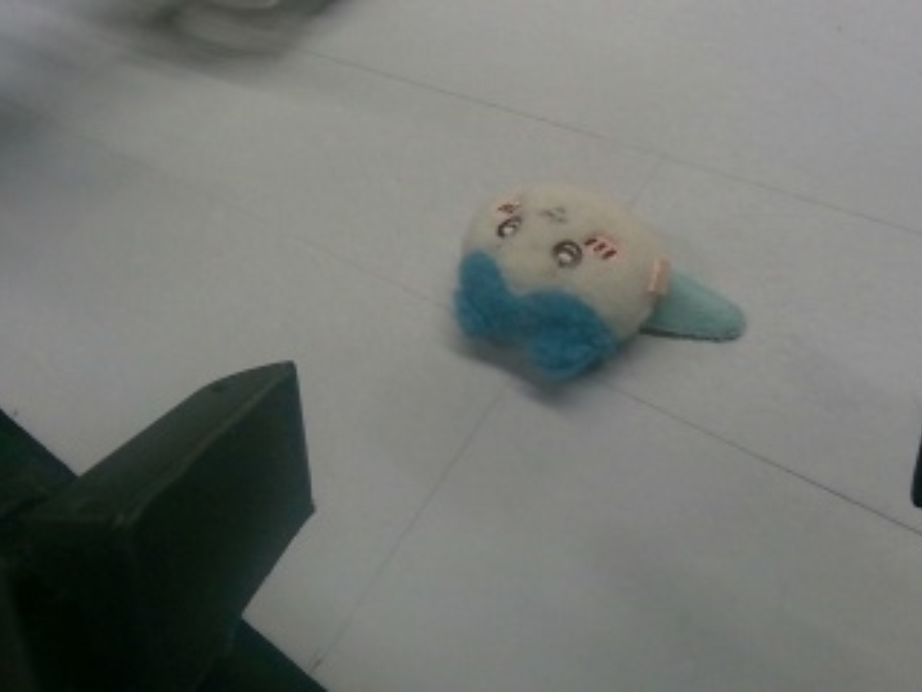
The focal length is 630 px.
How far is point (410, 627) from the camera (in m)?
0.164
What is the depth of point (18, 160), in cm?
30.1
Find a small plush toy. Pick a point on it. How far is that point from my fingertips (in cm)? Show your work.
Where the fingertips would meet: pixel (601, 381), depth ≈ 11.2 cm
Small plush toy: pixel (571, 284), depth ≈ 17.3 cm
Forward = object depth - fingertip depth = 17.3 - 11.2 = 6.1 cm
Right of the fingertips ≈ -0.3 cm
Down from the fingertips ≈ -2.3 cm
Straight-line distance = √(forward² + right² + down²) = √(6.1² + (-0.3)² + (-2.3)²) = 6.5 cm
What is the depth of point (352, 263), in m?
0.231
